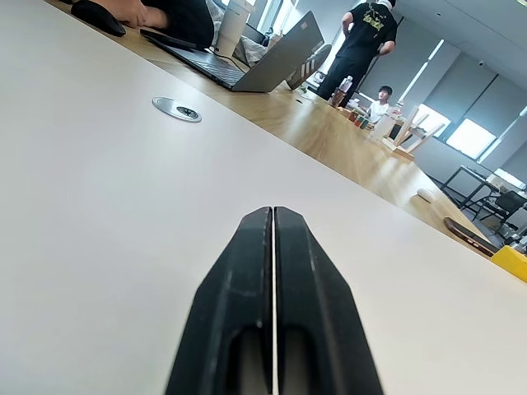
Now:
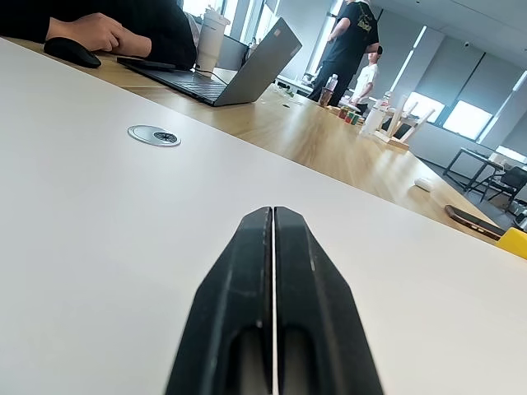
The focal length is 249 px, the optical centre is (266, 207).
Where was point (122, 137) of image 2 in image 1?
[146, 107]
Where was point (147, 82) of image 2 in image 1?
[169, 58]
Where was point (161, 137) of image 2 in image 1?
[183, 112]
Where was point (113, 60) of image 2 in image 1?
[136, 31]
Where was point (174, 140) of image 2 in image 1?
[196, 116]
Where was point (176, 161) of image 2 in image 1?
[197, 138]
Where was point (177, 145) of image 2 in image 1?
[198, 121]
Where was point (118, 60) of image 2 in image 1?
[141, 32]
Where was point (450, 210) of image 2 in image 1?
[449, 222]
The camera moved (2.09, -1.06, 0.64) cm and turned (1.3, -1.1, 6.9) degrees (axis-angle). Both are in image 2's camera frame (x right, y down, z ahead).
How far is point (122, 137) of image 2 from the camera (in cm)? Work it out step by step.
Same point in image 1: (146, 107)
Lens distortion: small
Corrected for the turn = (146, 107) rotated by (-1.3, 1.1, -6.9) degrees = (142, 129)
Parallax in x = 142 − 122 = 20 px
Pixels from centre = 142 − 266 = -124 px
Depth = (focal length × move right − pixels from centre × move ahead) ÷ parallax = (249 × 2.09 − (-124) × 0.64) ÷ 20 = (520.41 − (-79.36)) ÷ 20 = 599.77 ÷ 20 = 30.0 cm
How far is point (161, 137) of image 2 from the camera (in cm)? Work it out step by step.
Same point in image 1: (183, 112)
Lens distortion: small
Corrected for the turn = (183, 112) rotated by (-1.3, 1.1, -6.9) degrees = (179, 129)
Parallax in x = 179 − 161 = 18 px
Pixels from centre = 179 − 266 = -87 px
Depth = (focal length × move right − pixels from centre × move ahead) ÷ parallax = (249 × 2.09 − (-87) × 0.64) ÷ 18 = (520.41 − (-55.68)) ÷ 18 = 576.09 ÷ 18 = 32.0 cm
